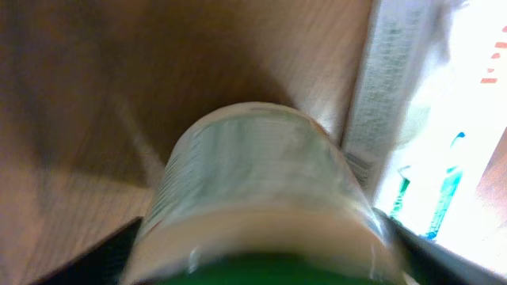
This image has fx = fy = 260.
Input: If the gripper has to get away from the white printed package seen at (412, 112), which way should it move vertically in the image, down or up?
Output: down
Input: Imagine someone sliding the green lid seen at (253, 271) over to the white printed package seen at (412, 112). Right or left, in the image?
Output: right
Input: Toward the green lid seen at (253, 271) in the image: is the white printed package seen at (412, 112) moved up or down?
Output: down
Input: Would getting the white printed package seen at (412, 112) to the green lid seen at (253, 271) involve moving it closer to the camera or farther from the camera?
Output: closer
